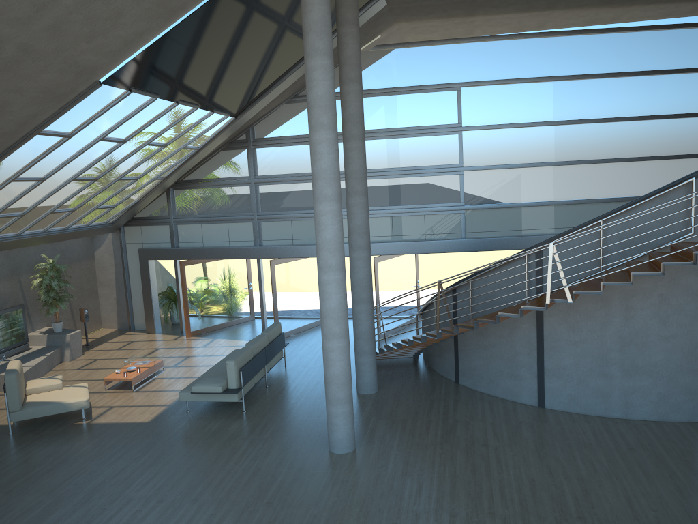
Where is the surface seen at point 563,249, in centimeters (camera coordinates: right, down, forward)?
(320, -19, 903)

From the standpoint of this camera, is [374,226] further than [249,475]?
Yes

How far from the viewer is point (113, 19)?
23.1 ft

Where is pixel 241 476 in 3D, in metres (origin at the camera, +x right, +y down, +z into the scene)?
(-1.39, 2.78, 7.85)

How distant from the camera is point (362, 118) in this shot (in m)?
10.1

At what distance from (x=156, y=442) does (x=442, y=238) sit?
25.6 ft

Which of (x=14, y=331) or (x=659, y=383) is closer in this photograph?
(x=659, y=383)

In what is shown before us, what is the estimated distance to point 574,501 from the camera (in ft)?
22.4

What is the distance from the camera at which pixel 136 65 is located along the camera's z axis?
8.32 metres

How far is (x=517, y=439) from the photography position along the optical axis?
27.8ft

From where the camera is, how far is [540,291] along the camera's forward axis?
30.6 ft

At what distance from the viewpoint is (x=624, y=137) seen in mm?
13546

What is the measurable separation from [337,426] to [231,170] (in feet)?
27.7

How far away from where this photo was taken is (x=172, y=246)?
15686mm

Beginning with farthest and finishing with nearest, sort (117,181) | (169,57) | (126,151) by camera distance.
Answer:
(117,181)
(126,151)
(169,57)

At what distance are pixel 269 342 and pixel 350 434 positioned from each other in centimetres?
377

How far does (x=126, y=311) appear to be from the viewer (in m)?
16.7

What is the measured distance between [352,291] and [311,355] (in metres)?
3.28

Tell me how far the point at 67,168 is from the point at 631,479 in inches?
385

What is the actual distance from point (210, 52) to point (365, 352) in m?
5.49

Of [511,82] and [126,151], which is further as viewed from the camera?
[511,82]

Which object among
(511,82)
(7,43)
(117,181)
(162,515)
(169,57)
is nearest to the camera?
(7,43)

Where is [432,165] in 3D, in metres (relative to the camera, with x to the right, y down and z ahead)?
(1.91, -2.21, 13.84)
